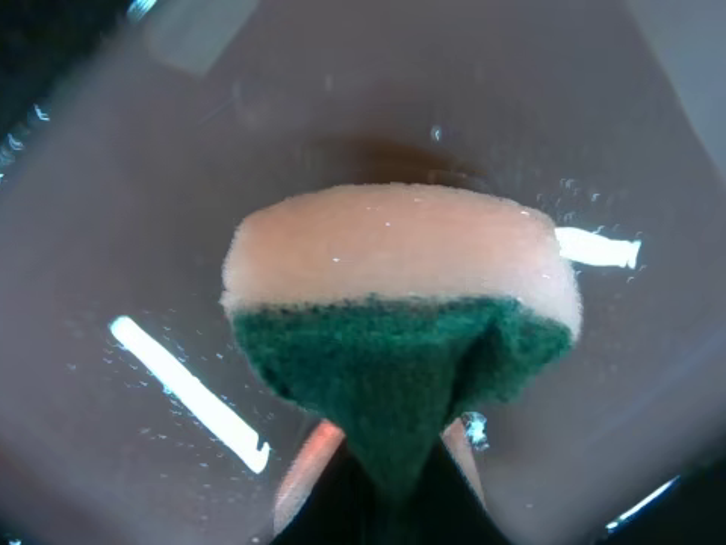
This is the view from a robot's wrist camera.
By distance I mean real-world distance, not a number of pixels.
Distance (the spot at (18, 486), the spot at (486, 414)): 0.128 m.
the spot at (649, 153) depth value: 0.107 m.
the spot at (339, 462) camera depth: 0.075 m.
further back: the spot at (486, 414) or the spot at (669, 130): The spot at (486, 414).
